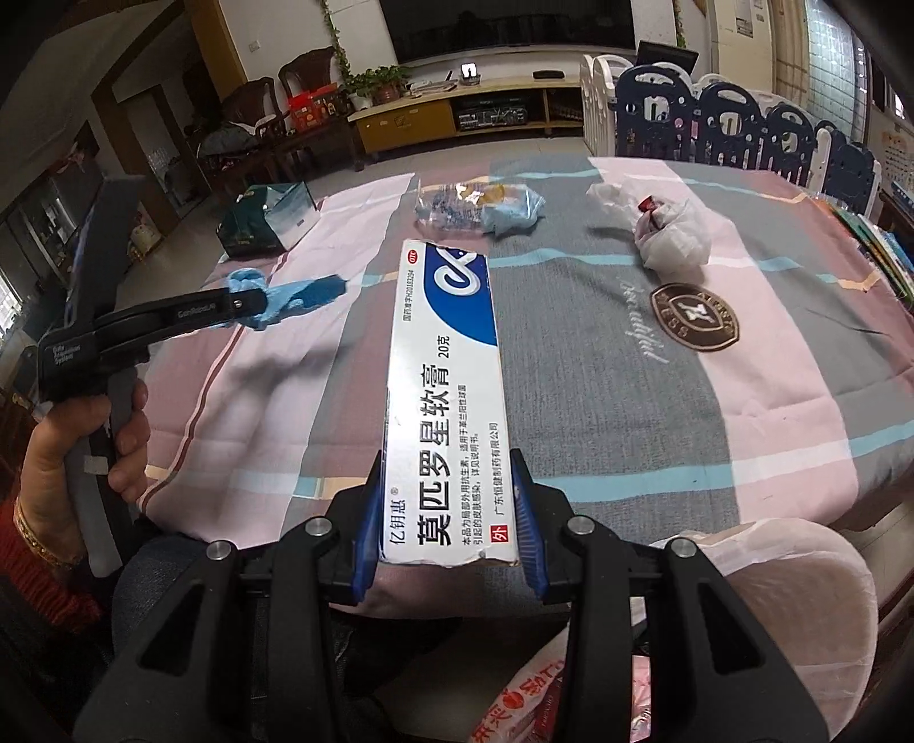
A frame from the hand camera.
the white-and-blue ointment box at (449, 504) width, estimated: 38 millimetres
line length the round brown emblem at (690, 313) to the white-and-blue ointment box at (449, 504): 246 millimetres
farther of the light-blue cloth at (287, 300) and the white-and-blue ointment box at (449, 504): the light-blue cloth
